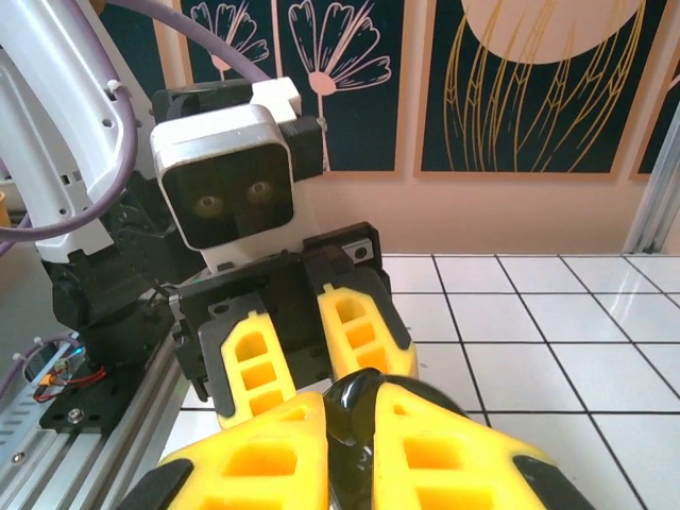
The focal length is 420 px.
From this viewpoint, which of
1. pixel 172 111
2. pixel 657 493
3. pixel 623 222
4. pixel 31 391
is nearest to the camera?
pixel 172 111

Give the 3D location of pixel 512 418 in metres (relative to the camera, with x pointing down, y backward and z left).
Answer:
(0.152, -0.400, -0.166)

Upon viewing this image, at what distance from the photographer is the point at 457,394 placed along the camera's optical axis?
16.75 inches

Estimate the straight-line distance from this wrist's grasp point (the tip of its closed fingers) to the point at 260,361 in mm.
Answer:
55

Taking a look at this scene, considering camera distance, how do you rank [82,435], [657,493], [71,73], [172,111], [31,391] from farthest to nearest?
[31,391]
[82,435]
[657,493]
[71,73]
[172,111]

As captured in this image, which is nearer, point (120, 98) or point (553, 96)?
point (120, 98)

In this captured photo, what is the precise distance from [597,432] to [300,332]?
1.141 ft

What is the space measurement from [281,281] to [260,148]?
0.212ft

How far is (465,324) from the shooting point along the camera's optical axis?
1.705ft

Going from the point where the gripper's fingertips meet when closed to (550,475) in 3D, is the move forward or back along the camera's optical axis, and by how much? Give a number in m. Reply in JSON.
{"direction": "back", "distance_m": 0.036}

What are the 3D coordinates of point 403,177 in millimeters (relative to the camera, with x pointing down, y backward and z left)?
(-133, -687, -104)

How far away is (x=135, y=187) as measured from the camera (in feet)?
0.853

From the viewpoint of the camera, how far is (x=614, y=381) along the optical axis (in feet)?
1.436

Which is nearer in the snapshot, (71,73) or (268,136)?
(268,136)

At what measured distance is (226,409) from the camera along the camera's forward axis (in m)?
0.130

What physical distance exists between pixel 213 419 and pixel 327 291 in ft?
0.996

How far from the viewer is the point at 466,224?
0.722 meters

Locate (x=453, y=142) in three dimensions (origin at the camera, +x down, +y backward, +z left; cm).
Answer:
(-18.3, -65.9, -17.9)

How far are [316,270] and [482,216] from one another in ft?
1.991

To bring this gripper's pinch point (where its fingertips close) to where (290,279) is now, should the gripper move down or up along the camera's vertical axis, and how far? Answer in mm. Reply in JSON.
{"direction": "up", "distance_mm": 26}

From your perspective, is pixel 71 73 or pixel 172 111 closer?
pixel 172 111

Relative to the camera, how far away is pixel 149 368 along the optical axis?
17.85 inches

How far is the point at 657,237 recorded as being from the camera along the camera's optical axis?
70.7 cm

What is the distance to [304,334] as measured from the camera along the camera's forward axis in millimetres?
190

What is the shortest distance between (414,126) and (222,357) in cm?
58.0

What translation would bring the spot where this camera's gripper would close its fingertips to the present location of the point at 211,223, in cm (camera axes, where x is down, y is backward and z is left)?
(-4.7, -5.1, 4.6)

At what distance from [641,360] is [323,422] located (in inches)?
20.57
